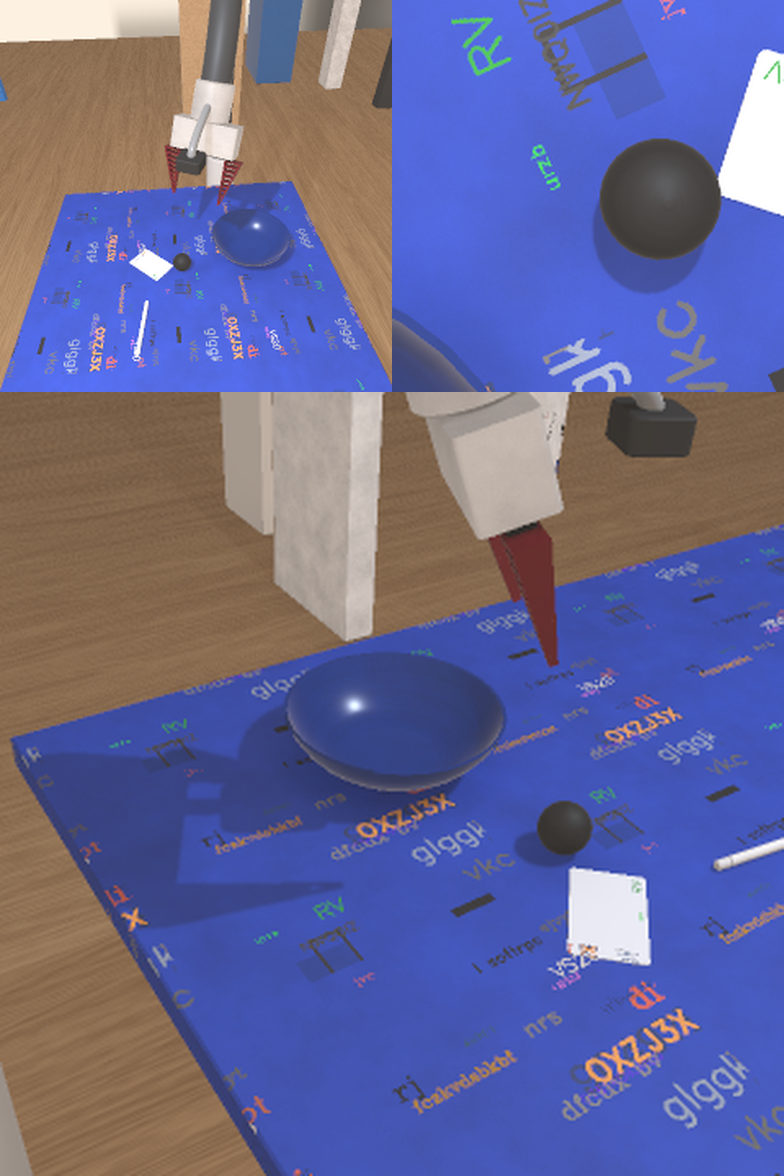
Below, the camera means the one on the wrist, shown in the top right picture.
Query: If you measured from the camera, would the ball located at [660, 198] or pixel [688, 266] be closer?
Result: The ball located at [660, 198]
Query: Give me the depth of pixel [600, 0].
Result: 28.1 centimeters
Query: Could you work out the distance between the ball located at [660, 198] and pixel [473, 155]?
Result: 7.3 centimeters
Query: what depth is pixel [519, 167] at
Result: 28.3 centimeters
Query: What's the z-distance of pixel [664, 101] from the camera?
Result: 28.4 centimeters
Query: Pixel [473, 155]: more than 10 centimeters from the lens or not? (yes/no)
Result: Yes
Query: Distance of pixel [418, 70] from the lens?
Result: 28.0 centimeters
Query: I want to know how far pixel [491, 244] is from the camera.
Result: 28.5 centimeters
